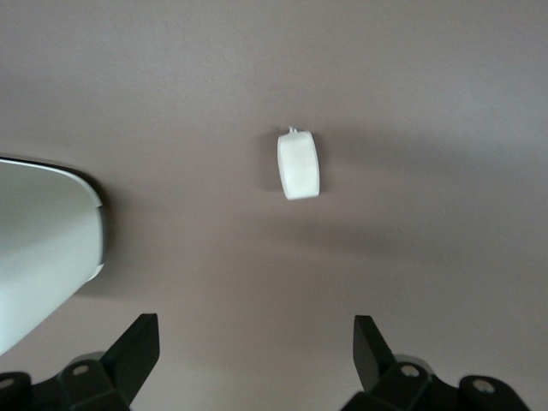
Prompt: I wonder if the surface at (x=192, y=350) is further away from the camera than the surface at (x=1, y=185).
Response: yes

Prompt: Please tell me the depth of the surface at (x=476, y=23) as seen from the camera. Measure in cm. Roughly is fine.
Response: 31

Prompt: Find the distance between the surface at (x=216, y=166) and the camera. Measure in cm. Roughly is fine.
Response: 35

